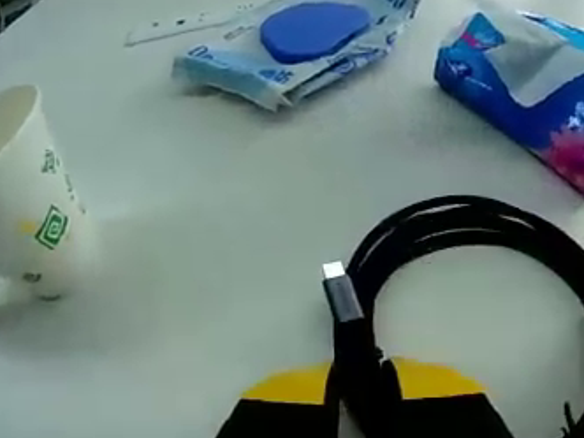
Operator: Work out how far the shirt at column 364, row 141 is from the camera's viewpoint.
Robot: shirt not found
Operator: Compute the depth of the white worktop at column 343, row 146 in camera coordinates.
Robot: 212 millimetres
